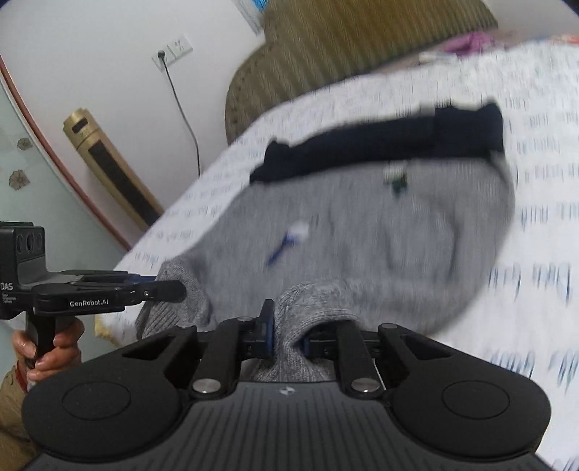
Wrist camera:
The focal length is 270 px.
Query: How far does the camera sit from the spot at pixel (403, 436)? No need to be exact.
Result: 4 centimetres
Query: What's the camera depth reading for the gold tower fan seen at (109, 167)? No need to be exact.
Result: 84 centimetres
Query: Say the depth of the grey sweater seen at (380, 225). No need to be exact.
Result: 25 centimetres
